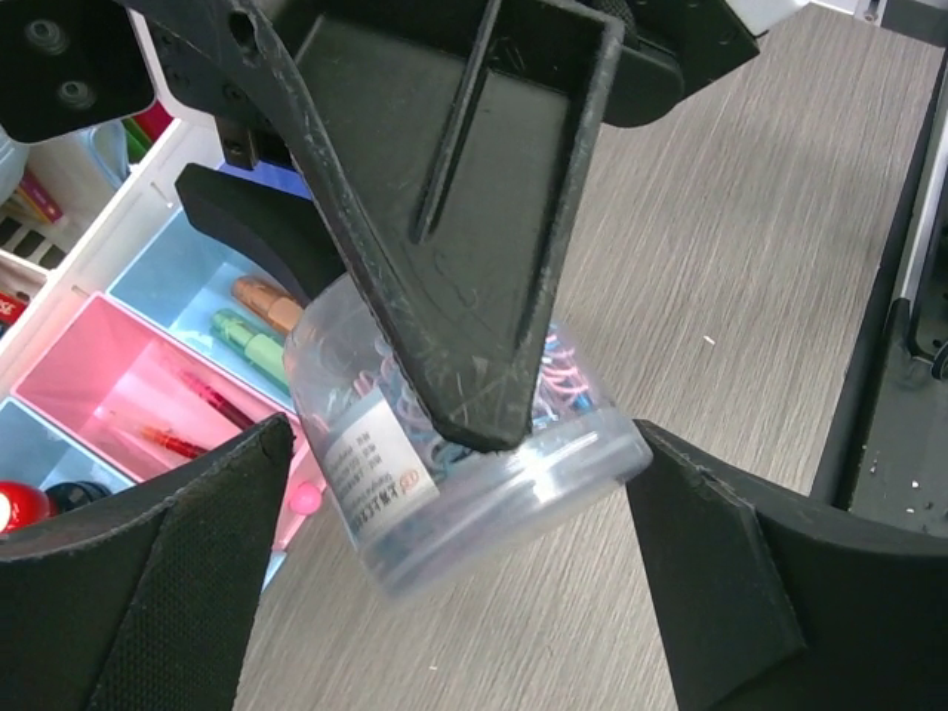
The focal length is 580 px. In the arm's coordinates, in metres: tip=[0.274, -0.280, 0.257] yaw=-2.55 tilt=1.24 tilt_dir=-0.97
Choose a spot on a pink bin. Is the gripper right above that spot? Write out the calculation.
Pink bin: at (89, 378)
Spot straight below the gripper: (462, 429)
Offset right in the image ≈ -0.247 m
Offset up in the image ≈ 0.084 m
Image right, in the arm's axes = (cos(yaw), sin(yaw)) = (cos(-2.55), sin(-2.55)) = (-0.830, -0.558)
Image up, in the arm's axes = (-sin(yaw), cos(yaw)) = (0.558, -0.830)
Move = offset right * image right + offset up * image up = -0.247 * (-0.830, -0.558) + 0.084 * (0.558, -0.830) = (0.252, 0.068) m
New position = tip + move = (0.274, -0.280) + (0.252, 0.068) = (0.526, -0.212) m
Distance to move = sqrt(0.252^2 + 0.068^2) = 0.261 m
Lined up (within 0.02 m)? 0.261 >= 0.02, so no
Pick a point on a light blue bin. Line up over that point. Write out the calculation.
Light blue bin: at (178, 267)
Spot straight below the gripper: (462, 429)
Offset right in the image ≈ -0.197 m
Offset up in the image ≈ 0.159 m
Image right, in the arm's axes = (cos(yaw), sin(yaw)) = (cos(-2.55), sin(-2.55)) = (-0.830, -0.558)
Image up, in the arm's axes = (-sin(yaw), cos(yaw)) = (0.558, -0.830)
Move = offset right * image right + offset up * image up = -0.197 * (-0.830, -0.558) + 0.159 * (0.558, -0.830) = (0.252, -0.022) m
New position = tip + move = (0.274, -0.280) + (0.252, -0.022) = (0.526, -0.302) m
Distance to move = sqrt(0.252^2 + (-0.022)^2) = 0.253 m
Already lined up (within 0.02 m)? 0.253 >= 0.02, so no
